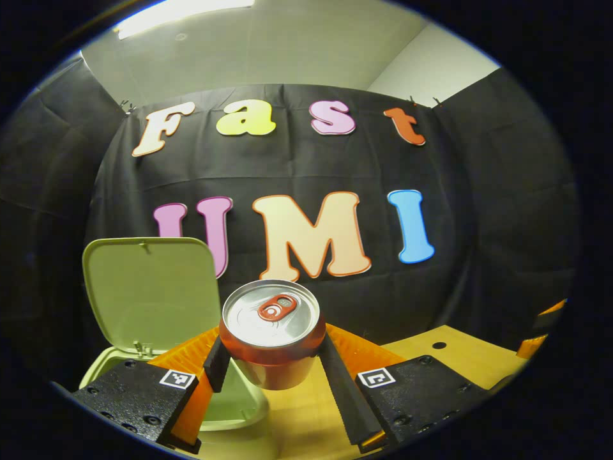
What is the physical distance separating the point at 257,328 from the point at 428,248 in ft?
2.235

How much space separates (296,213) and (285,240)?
3.92 inches

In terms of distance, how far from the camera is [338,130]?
2.285 feet

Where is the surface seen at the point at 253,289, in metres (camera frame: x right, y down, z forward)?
(-0.032, 0.042, 0.119)

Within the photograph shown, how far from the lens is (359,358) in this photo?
87 millimetres

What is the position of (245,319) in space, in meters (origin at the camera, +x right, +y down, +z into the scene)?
(-0.033, 0.058, 0.101)

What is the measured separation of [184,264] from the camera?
22.0 centimetres

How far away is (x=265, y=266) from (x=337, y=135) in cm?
58.9

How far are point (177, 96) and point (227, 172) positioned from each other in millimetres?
657

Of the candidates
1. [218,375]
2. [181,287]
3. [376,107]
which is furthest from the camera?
[376,107]

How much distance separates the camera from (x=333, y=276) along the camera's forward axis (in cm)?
59.6

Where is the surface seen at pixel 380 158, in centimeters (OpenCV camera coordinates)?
(28.2, -29.9, 68.3)

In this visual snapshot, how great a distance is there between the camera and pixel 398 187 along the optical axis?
0.663m

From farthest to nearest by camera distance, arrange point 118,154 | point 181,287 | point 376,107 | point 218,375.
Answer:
point 376,107 → point 118,154 → point 181,287 → point 218,375

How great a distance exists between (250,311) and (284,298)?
0.073ft

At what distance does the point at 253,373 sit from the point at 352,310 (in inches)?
22.05

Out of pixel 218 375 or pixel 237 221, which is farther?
pixel 237 221

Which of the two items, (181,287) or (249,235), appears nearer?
(181,287)

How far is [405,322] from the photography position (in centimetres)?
58.8

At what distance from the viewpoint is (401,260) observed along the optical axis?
2.003ft

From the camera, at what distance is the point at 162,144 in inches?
22.87

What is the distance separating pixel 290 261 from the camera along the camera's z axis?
58.3 centimetres

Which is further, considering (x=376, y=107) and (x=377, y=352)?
(x=376, y=107)
